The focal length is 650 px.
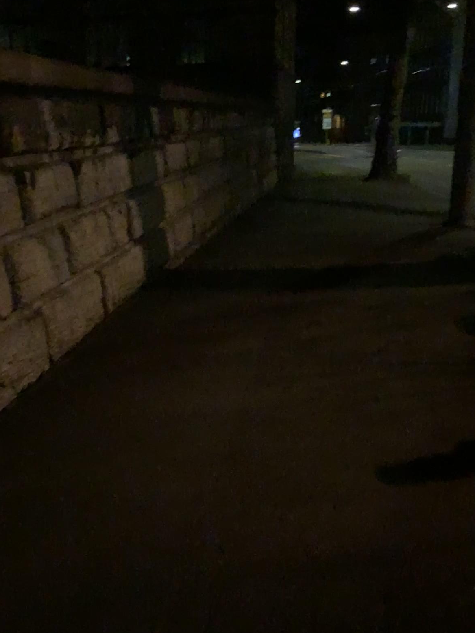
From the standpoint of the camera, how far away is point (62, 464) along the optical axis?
10.1 feet

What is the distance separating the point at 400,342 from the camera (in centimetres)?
488

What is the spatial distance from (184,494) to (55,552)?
0.62 meters

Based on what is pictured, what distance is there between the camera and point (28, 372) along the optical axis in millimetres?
4067

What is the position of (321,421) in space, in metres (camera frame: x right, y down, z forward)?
(0.46, 0.58, 3.55)

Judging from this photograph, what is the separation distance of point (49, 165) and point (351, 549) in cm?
337

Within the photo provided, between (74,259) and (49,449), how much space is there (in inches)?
79.9

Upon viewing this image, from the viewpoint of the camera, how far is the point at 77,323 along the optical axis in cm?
491

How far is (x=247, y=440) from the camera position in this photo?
3.35 m

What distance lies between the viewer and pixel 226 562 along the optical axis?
2358 millimetres

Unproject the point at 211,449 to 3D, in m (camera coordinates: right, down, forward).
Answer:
(-0.13, 0.67, 3.25)

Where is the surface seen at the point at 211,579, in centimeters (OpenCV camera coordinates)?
(-9, 92, 225)

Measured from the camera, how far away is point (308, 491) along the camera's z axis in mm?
2838

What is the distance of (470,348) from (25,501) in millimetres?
3302

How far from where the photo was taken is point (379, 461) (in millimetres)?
3101

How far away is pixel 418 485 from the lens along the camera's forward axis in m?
2.87
